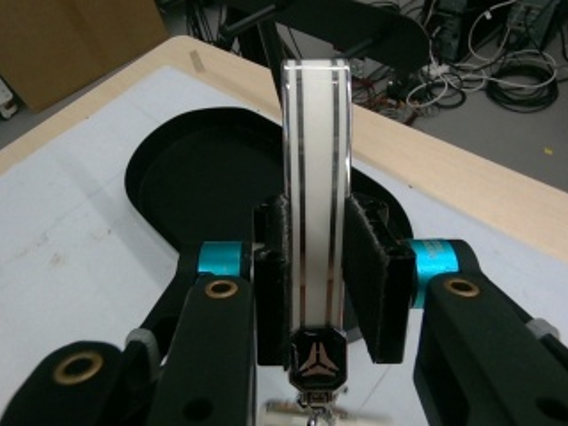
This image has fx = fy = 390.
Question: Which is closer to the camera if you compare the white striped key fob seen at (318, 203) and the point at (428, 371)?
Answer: The point at (428, 371).

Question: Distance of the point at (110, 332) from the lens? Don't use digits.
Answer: Thirty-one centimetres.

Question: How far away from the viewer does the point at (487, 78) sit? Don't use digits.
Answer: One hundred thirty-three centimetres.

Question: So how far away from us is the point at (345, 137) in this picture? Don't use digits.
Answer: Nine centimetres.

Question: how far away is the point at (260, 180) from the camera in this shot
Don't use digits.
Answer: Thirty-eight centimetres.

